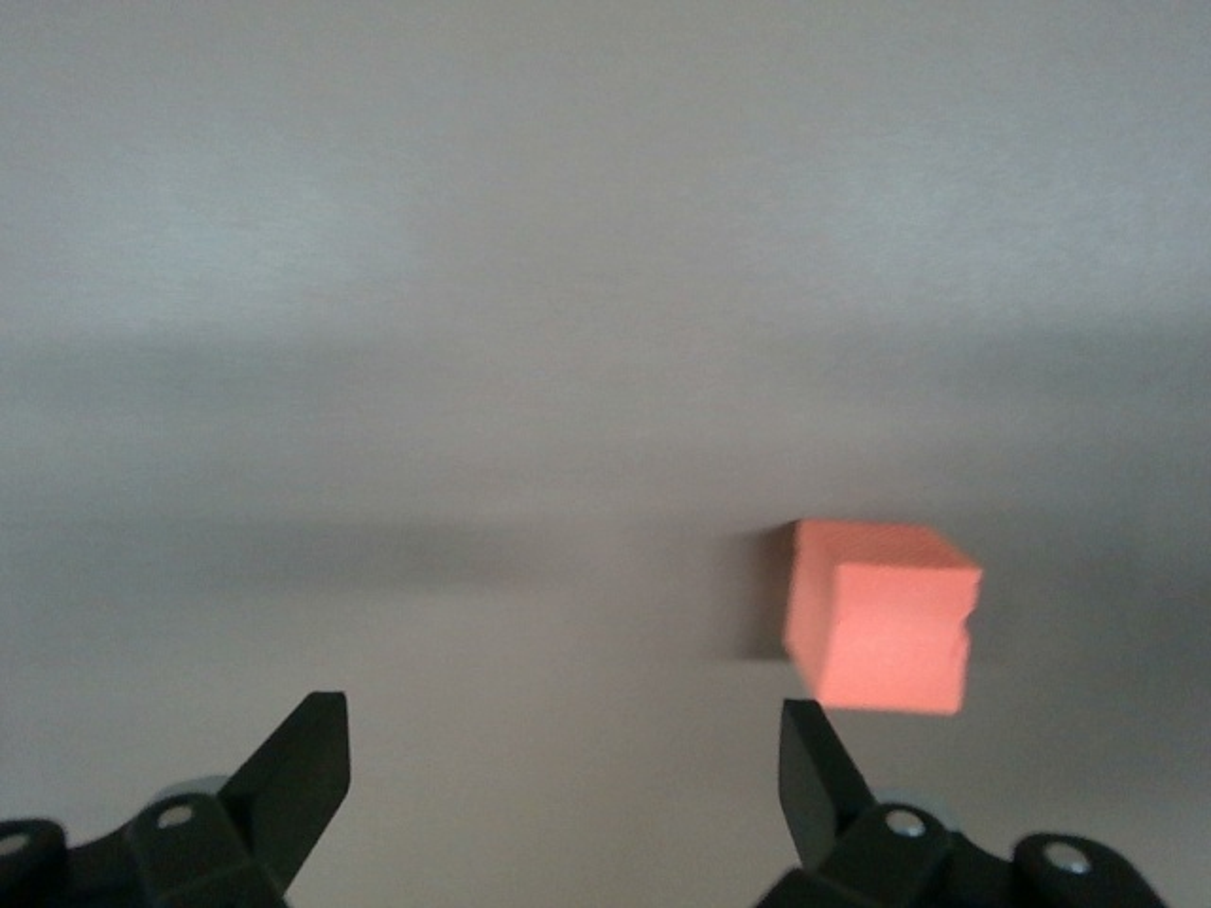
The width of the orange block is 7.6 cm.
